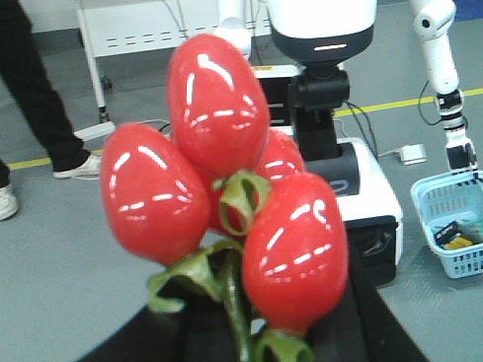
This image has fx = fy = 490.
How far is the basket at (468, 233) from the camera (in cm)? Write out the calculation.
True size: about 33.4 cm
Opposite edges: (448, 173), (482, 272)
Size in pixels = sqrt((482 - 448)^2 + (272 - 173)^2) = 105 px
Depth = focal length * true size / size in pixels = 490 * 33.4 / 105 = 155.9 cm
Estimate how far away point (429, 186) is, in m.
1.666
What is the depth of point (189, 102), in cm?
9.2
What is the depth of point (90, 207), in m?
2.078
